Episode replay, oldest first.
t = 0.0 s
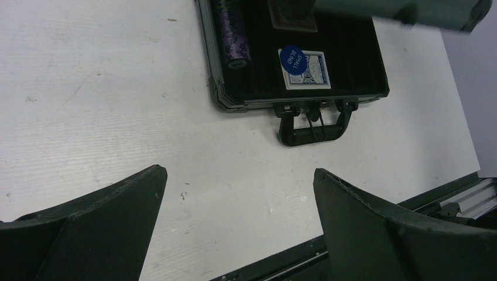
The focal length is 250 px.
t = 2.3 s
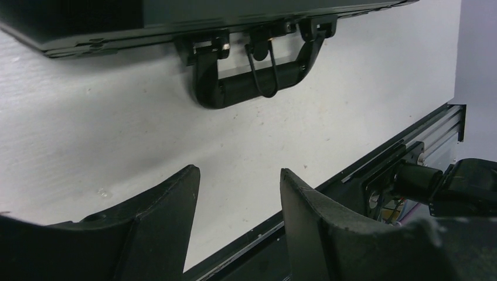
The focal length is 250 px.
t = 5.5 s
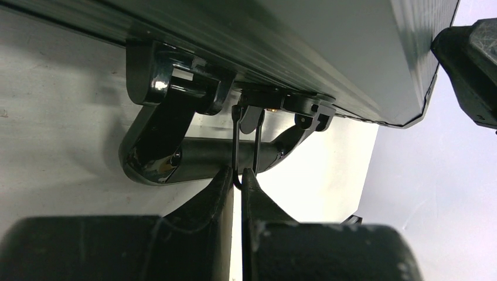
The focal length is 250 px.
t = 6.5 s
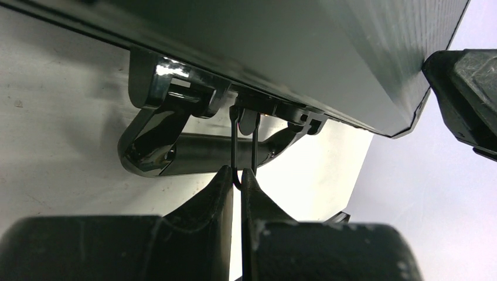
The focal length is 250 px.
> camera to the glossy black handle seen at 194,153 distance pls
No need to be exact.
Estimated at 14 centimetres.
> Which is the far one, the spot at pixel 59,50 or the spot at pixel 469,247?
The spot at pixel 469,247, I'd say.
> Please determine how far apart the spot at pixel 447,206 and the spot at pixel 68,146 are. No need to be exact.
Close to 68 centimetres.
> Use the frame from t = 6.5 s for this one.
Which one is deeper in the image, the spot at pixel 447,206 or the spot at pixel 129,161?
My answer is the spot at pixel 447,206.
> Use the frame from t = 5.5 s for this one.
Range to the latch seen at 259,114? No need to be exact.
About 14 centimetres from the camera.
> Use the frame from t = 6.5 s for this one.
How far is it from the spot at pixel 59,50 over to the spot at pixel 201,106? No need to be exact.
Estimated: 6 centimetres.
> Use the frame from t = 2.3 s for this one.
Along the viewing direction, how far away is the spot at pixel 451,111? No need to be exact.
Somewhere near 57 centimetres.
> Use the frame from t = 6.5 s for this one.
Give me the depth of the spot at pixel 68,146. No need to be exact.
I'd say 11 centimetres.
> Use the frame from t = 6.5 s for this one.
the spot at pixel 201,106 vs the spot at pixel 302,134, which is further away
The spot at pixel 302,134.
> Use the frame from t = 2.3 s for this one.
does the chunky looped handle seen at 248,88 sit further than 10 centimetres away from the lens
yes
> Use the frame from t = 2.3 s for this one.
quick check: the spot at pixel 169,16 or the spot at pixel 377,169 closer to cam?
Pretty sure it's the spot at pixel 169,16.
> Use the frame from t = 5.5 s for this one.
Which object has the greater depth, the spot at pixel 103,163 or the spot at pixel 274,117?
The spot at pixel 274,117, by depth.
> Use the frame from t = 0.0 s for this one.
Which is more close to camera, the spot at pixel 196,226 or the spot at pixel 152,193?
Should be the spot at pixel 152,193.
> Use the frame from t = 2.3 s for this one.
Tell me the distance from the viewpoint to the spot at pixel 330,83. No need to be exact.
The camera is 32 centimetres from the spot at pixel 330,83.
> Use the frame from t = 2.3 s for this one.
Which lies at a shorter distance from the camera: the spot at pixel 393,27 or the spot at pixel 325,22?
The spot at pixel 325,22 sits closer.
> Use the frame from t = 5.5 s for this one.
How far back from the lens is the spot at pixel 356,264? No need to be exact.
3 centimetres.
